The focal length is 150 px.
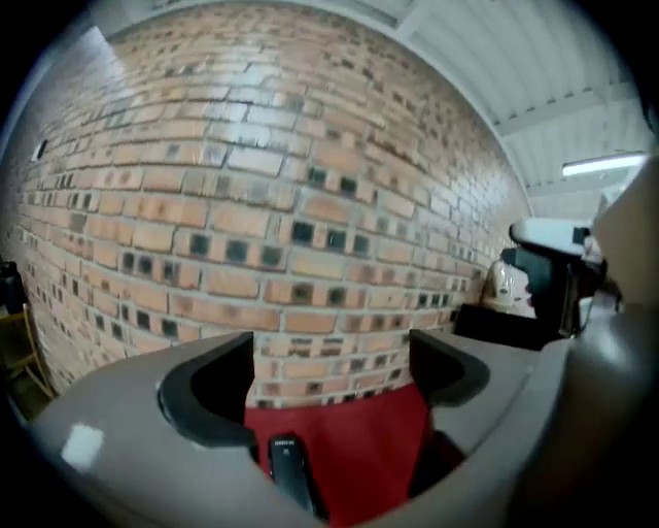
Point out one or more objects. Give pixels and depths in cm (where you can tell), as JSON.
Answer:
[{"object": "brick wall", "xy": [308, 185], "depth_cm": 32.4}, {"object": "telephone", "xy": [291, 468]}]

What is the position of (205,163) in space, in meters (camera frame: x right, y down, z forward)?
(-0.264, -0.205, 0.240)

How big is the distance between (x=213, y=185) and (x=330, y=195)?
0.829ft

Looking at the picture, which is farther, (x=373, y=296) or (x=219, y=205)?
(x=373, y=296)

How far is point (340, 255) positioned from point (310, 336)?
0.208m

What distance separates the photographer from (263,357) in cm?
31.2

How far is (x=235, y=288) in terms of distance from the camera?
0.930 ft

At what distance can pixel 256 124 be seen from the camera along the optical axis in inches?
10.59

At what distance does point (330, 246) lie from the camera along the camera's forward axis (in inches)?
13.80

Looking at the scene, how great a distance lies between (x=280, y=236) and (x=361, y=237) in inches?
7.61

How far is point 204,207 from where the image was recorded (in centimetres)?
25.1

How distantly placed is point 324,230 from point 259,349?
0.310 metres

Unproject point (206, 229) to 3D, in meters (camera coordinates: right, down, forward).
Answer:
(-0.247, -0.063, 0.256)

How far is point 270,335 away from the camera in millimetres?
315

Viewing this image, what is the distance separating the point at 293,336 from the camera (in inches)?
13.17

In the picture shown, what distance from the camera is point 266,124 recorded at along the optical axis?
0.277 meters
